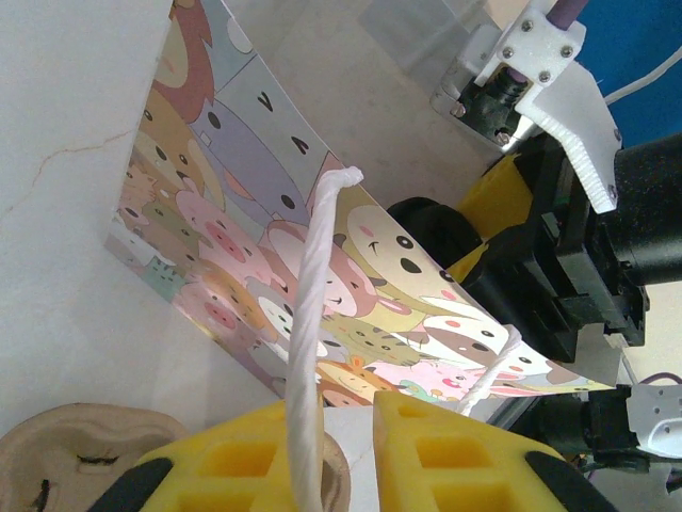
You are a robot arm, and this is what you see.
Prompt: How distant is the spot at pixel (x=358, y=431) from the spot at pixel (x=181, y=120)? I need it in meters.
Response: Around 0.34 meters, point to point.

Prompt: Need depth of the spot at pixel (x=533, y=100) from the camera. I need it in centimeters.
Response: Maybe 14 centimeters.

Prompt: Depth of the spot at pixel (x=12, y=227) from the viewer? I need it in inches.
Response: The spot at pixel (x=12, y=227) sits about 11 inches away.

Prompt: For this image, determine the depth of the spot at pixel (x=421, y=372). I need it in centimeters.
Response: The depth is 21 centimeters.

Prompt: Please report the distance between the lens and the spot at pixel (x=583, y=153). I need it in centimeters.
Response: Roughly 14 centimeters.

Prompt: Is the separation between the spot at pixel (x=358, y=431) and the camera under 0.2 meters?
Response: Nope.

